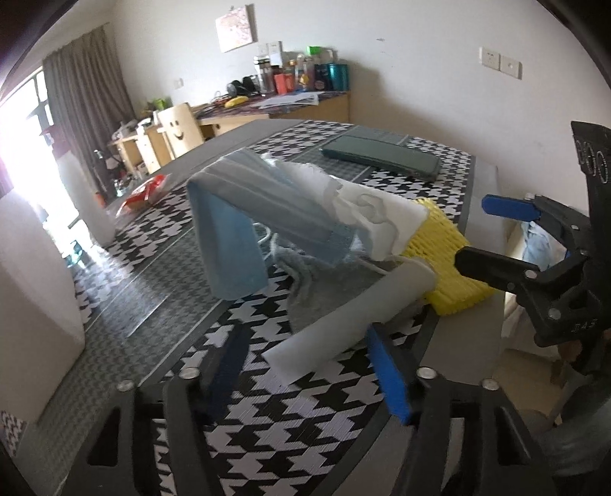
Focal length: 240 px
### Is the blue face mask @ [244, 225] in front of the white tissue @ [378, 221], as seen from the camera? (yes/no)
no

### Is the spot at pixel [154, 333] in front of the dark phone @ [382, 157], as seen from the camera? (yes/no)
yes

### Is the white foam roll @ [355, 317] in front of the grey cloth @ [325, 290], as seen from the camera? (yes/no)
yes

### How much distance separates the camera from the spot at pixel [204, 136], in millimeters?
890 millimeters

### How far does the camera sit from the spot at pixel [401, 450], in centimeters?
8.6 centimeters

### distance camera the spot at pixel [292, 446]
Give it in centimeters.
9.5 centimeters

